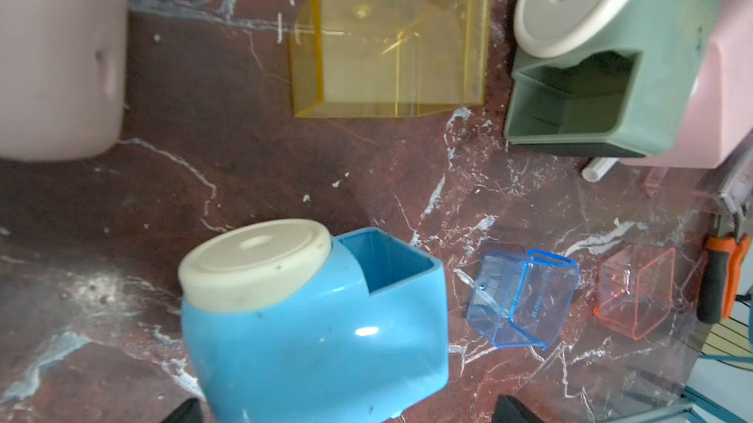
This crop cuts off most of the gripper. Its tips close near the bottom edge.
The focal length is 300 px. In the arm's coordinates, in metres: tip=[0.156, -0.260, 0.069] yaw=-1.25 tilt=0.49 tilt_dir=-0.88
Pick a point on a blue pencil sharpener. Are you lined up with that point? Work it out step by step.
Blue pencil sharpener: at (315, 343)
Where the gripper would land: (349, 408)
Gap right in the picture ≈ -0.010 m
Gap up in the picture ≈ 0.024 m
Picture right, in the arm's axes = (cos(yaw), sin(yaw)) = (cos(-1.25), sin(-1.25)) = (0.315, -0.949)
Picture up, in the arm's axes = (-sin(yaw), cos(yaw)) = (0.949, 0.315)
Move = gap right × picture right + gap up × picture up = -0.010 × (0.315, -0.949) + 0.024 × (0.949, 0.315) = (0.020, 0.017) m
New position = tip + move = (0.156, -0.260) + (0.020, 0.017) = (0.176, -0.243) m
Distance to move = √(0.020² + 0.017²) = 0.026 m
Lined up (within 0.02 m)? 0.026 ≥ 0.02, so no
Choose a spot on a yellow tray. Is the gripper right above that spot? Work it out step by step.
Yellow tray: at (390, 49)
Where the gripper would land: (349, 408)
Gap right in the picture ≈ 0.022 m
Gap up in the picture ≈ 0.100 m
Picture right, in the arm's axes = (cos(yaw), sin(yaw)) = (cos(-1.25), sin(-1.25)) = (0.315, -0.949)
Picture up, in the arm's axes = (-sin(yaw), cos(yaw)) = (0.949, 0.315)
Move = gap right × picture right + gap up × picture up = 0.022 × (0.315, -0.949) + 0.100 × (0.949, 0.315) = (0.102, 0.011) m
New position = tip + move = (0.156, -0.260) + (0.102, 0.011) = (0.258, -0.249) m
Distance to move = √(0.102² + 0.011²) = 0.103 m
Lined up (within 0.02 m)? 0.103 ≥ 0.02, so no
